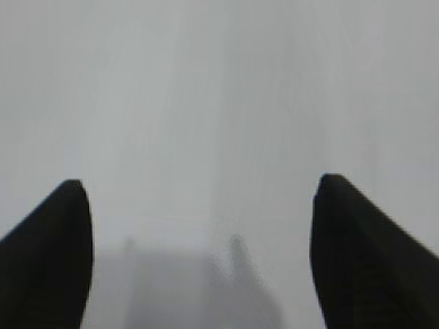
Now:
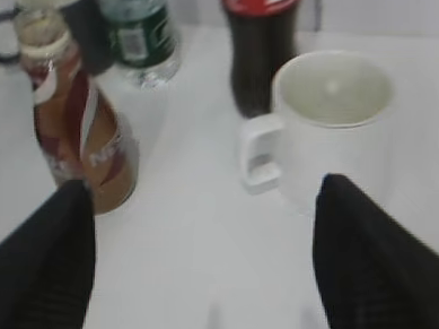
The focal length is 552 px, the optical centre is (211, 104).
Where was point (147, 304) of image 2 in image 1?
out of view
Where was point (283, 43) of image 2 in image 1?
out of view
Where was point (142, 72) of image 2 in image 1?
out of view
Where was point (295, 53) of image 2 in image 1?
out of view
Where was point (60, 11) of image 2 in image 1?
out of view
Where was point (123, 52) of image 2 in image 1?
out of view
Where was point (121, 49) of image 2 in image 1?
out of view
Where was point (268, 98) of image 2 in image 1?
out of view
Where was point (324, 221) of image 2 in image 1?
on the gripper
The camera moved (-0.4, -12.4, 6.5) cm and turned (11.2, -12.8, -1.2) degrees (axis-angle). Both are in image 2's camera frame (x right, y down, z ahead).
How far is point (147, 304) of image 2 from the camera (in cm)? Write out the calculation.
Match in image 1: out of view, so can't triangulate
Depth by eye ≈ 34.8 cm
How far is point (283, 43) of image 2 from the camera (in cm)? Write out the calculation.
Match in image 1: out of view, so can't triangulate
Depth by eye ≈ 41.3 cm
